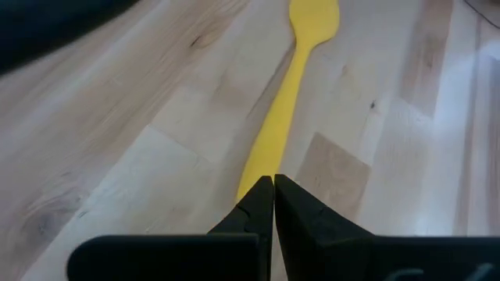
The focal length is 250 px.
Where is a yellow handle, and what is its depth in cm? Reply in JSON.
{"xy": [262, 164], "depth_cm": 14.8}
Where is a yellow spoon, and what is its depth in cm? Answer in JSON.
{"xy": [315, 14], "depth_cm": 20.4}
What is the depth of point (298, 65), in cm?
18.1
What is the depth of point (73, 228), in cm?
11.1
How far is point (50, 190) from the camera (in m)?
0.113
